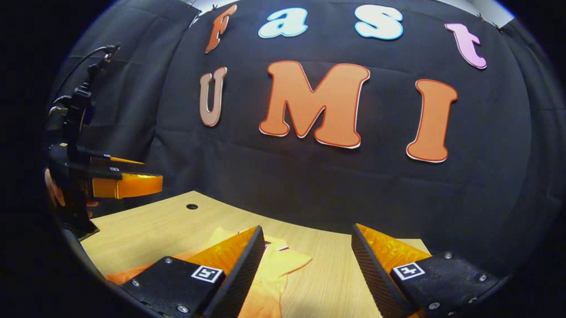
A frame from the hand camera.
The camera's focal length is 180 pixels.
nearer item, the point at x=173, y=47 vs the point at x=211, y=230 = The point at x=211, y=230
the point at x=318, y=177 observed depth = 0.595 m
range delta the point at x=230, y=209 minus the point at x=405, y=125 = 0.295 m
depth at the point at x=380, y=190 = 0.517 m
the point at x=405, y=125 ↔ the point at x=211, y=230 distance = 0.733 m
